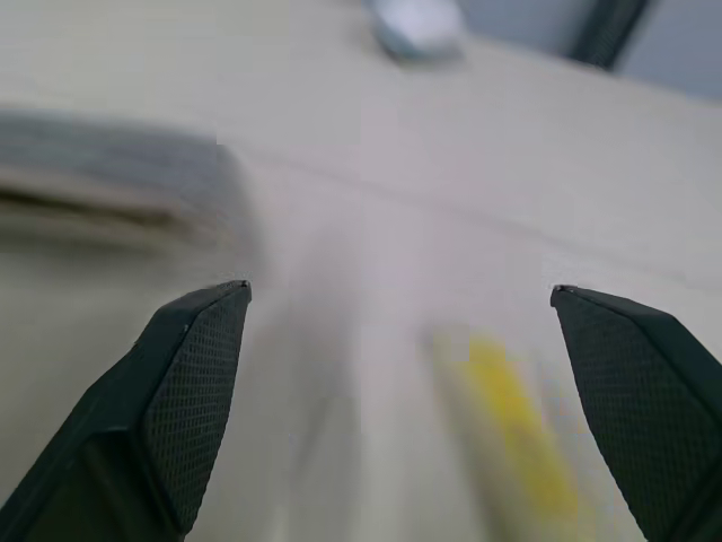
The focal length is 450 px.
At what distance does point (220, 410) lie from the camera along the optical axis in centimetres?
8.3

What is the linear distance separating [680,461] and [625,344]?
19 millimetres

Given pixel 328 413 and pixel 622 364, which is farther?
pixel 328 413

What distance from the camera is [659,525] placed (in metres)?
0.065

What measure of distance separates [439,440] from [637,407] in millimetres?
88

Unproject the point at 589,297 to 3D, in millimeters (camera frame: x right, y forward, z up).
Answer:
(47, 90, -5)

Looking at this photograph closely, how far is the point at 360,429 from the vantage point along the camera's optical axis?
0.481 feet

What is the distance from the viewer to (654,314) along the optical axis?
0.074m

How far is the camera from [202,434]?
0.242 ft

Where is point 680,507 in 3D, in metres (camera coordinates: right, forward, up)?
(0.046, 0.062, -0.033)

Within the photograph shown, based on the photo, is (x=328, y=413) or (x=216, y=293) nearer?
(x=216, y=293)

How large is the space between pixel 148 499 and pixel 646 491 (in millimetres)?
74

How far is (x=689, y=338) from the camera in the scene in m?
0.069

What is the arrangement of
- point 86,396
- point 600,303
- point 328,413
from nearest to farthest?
point 86,396, point 600,303, point 328,413

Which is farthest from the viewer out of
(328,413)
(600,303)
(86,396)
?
(328,413)

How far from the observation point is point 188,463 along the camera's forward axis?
0.068m

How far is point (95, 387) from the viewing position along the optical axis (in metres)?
0.060

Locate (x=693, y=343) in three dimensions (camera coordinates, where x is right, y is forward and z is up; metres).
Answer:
(0.052, 0.068, -0.011)

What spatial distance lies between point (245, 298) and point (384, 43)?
393mm

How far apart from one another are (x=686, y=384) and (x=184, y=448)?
0.073 meters

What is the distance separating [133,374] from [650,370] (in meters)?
0.077

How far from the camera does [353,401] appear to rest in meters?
0.154
